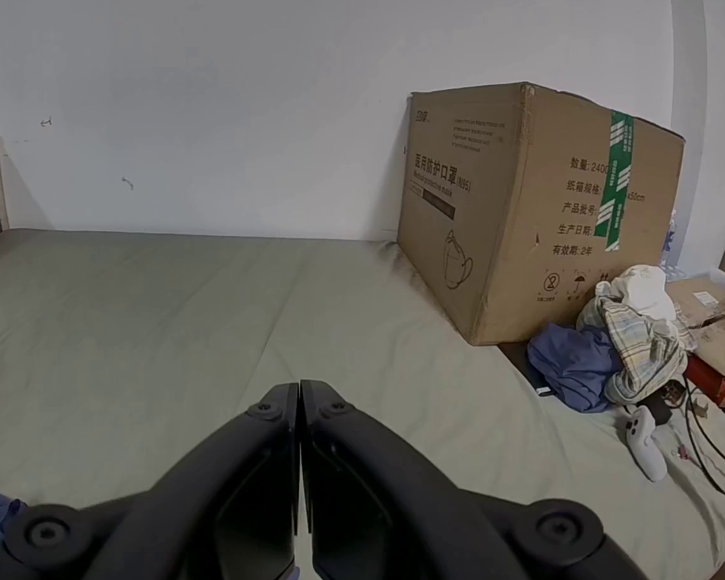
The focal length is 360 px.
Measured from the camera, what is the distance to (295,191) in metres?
1.10

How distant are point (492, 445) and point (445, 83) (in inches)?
41.15

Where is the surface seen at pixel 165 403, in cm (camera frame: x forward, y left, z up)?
(45.8, 27.6, -17.6)

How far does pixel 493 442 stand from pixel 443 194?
0.58 m

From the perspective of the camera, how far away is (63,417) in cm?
37.2

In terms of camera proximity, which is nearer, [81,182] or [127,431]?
[127,431]

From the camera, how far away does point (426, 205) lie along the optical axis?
3.120 ft

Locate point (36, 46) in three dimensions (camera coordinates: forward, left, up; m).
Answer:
(0.658, 1.092, 0.793)

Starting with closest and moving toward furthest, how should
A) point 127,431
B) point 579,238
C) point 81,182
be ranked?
point 127,431 → point 579,238 → point 81,182

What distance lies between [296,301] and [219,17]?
2.879 feet

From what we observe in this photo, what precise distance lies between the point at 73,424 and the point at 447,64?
130.8cm

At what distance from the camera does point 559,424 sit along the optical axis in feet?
1.69

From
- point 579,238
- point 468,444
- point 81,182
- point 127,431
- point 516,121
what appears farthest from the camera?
point 81,182

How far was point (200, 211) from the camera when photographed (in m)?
1.07

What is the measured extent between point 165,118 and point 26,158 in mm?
601

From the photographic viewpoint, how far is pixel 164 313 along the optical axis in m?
0.66

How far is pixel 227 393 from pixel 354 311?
13.55 inches

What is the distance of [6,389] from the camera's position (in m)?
0.36

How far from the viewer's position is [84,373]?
0.46 metres

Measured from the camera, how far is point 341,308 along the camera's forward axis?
78.4 cm

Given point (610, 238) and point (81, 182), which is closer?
point (610, 238)

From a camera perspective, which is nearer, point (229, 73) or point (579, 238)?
point (579, 238)

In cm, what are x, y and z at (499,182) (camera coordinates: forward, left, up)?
(60.6, -25.3, 18.4)
